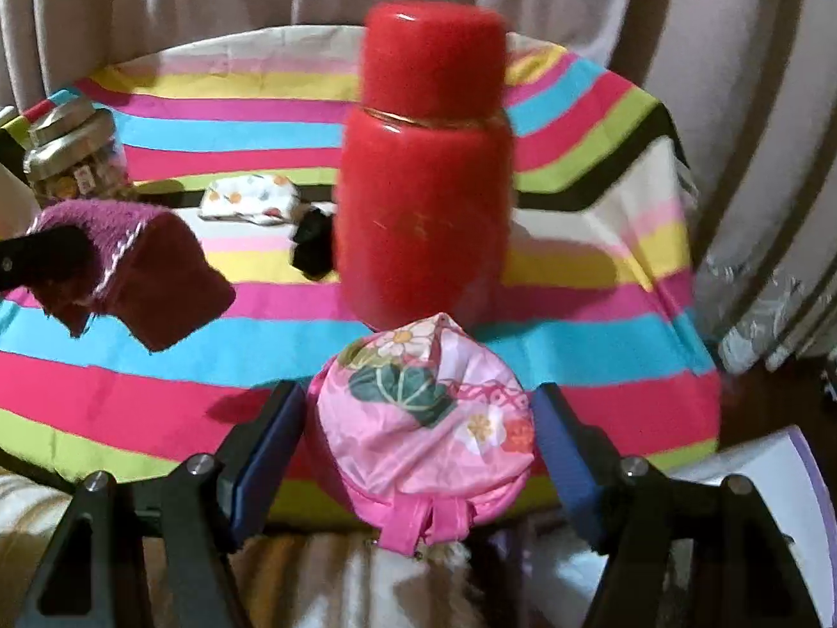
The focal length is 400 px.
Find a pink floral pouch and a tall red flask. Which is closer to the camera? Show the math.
Pink floral pouch: pixel (423, 427), depth ≈ 10.4 cm
Tall red flask: pixel (423, 171), depth ≈ 20.6 cm
Depths: 10.4 < 20.6
Closer to the camera: pink floral pouch
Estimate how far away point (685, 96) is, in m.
0.461
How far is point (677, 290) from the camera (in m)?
0.318
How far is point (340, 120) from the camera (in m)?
0.570
